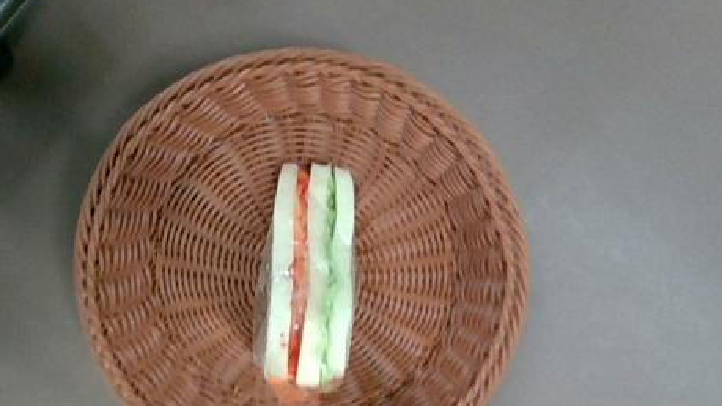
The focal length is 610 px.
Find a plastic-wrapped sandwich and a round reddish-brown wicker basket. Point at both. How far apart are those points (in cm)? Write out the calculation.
Plastic-wrapped sandwich: at (302, 334), depth ≈ 33.9 cm
Round reddish-brown wicker basket: at (173, 224), depth ≈ 42.8 cm
Offset across the image ≈ 12.0 cm
Depth offset = 42.8 − 33.9 = 8.9 cm
Straight-line distance = √(offset across the image² + depth offset²) = √(12.0² + 8.9²) = 14.9 cm
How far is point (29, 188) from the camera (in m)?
0.438
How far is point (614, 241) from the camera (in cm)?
44.2
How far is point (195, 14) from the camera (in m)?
0.408
